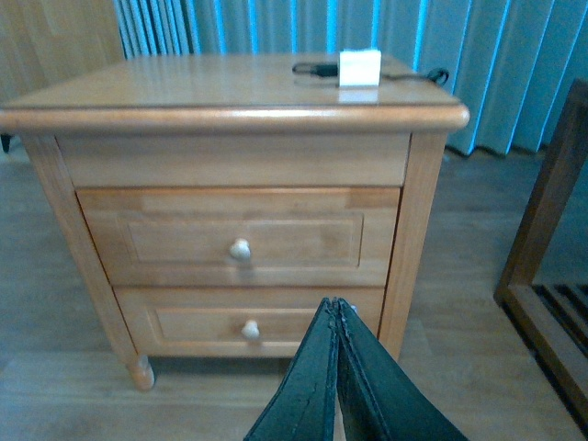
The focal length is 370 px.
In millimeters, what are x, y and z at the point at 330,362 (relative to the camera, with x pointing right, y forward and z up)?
(7, 74, -28)

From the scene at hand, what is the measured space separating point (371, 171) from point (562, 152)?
0.467m

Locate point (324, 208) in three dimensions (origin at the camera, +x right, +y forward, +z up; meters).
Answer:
(0.034, 0.420, 0.019)

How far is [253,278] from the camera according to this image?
1.575ft

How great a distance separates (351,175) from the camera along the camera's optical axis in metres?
0.400

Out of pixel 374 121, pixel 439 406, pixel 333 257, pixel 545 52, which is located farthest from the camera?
pixel 545 52

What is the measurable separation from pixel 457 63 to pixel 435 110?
4.455 feet

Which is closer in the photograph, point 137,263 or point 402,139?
point 402,139

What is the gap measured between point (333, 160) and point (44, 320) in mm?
763

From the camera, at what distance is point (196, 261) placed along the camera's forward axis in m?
0.467

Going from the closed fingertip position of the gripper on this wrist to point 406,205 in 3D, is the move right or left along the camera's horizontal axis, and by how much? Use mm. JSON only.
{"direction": "right", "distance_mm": 120}

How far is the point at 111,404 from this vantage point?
623mm

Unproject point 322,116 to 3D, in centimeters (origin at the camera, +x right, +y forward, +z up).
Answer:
(2.7, 35.7, 10.6)

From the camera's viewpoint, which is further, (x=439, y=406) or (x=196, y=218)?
(x=439, y=406)

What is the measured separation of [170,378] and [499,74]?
5.531 feet

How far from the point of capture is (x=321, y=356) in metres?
0.075

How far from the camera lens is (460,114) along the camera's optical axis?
35.8 cm

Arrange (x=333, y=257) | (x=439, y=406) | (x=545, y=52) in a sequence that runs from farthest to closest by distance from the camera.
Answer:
(x=545, y=52) → (x=439, y=406) → (x=333, y=257)

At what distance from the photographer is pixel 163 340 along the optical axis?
0.557 metres

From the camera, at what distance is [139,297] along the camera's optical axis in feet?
1.654

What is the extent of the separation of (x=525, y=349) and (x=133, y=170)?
763 millimetres

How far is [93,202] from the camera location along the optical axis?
419 mm

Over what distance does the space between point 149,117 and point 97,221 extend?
157 mm

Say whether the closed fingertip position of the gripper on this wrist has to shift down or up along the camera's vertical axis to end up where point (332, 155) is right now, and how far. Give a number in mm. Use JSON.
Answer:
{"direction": "up", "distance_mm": 96}

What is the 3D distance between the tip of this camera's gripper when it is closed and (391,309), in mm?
439

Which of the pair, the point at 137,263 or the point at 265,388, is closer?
the point at 137,263

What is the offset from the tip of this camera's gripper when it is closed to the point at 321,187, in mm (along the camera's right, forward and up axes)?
(22, 309, 64)
